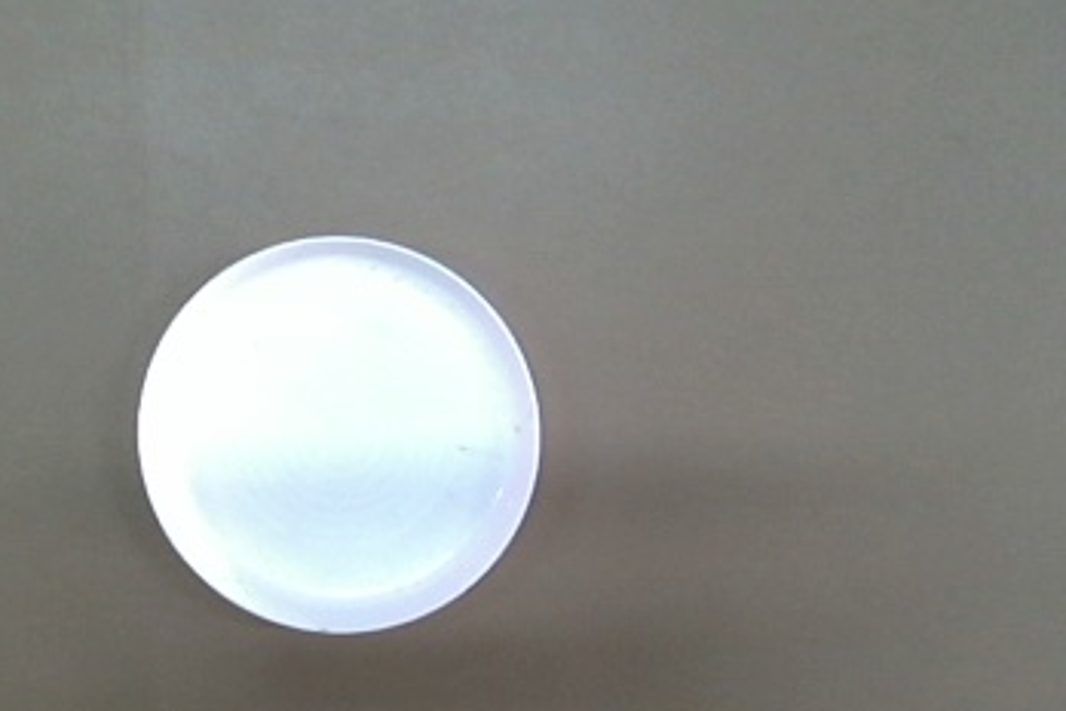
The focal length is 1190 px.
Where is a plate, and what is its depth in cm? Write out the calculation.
Location: (338, 412)
Opposite edges: (139, 435), (537, 435)
Size in pixels = 537 - 139 = 398 px
Actual size ≈ 18.4 cm
Depth = focal length * actual size / size in pixels = 1190 * 18.4 / 398 = 55.0 cm
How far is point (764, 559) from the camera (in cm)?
57.9
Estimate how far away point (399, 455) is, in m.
0.565
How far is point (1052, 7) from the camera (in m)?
0.523
